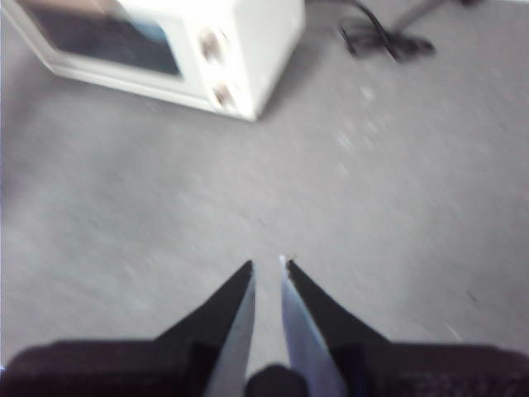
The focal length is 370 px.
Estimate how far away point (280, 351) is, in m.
0.394
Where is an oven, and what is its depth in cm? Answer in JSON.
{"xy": [178, 45], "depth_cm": 44.2}
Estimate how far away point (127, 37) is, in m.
0.470
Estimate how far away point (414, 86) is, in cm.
54.7
